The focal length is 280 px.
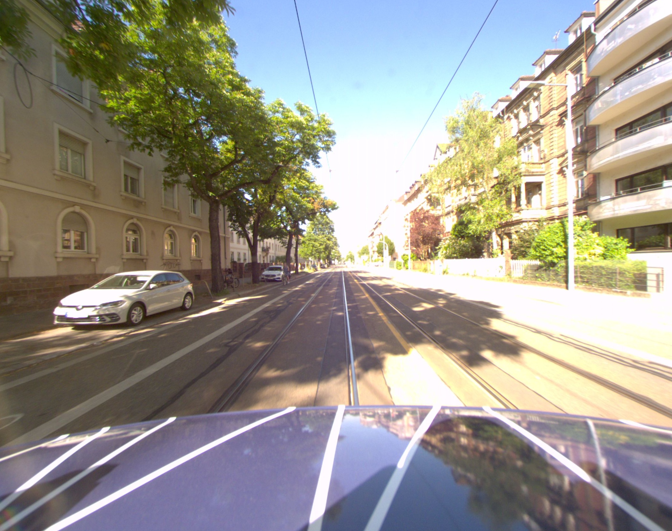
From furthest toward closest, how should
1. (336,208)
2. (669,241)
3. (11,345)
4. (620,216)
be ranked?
(336,208) > (669,241) > (620,216) > (11,345)

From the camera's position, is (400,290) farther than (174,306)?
Yes

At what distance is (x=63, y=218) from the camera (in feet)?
35.5

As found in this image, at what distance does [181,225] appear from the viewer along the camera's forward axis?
1831cm

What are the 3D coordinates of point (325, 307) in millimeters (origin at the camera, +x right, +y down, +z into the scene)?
(-384, 1570, 10437)

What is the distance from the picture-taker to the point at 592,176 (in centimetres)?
1720

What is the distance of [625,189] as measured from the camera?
1627 centimetres

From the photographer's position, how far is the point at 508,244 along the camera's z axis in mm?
23405

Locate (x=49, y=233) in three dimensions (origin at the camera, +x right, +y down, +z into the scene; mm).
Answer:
(-10172, -1124, 10236)

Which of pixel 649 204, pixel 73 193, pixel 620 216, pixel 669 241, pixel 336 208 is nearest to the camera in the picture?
pixel 73 193

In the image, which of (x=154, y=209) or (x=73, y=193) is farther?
(x=154, y=209)

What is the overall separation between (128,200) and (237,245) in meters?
30.9

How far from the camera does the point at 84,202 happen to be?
11.6m

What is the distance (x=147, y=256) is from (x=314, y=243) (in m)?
41.5

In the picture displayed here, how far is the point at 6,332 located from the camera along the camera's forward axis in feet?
24.3

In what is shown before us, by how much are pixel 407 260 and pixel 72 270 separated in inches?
1455

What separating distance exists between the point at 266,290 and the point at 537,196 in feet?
72.1

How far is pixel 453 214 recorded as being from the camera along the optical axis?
3922 centimetres

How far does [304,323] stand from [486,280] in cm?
1573

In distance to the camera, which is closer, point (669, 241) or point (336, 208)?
point (669, 241)

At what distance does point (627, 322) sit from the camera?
7015mm

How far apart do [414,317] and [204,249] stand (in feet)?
60.1

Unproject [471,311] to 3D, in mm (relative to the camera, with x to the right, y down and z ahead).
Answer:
(4316, 1478, 8870)
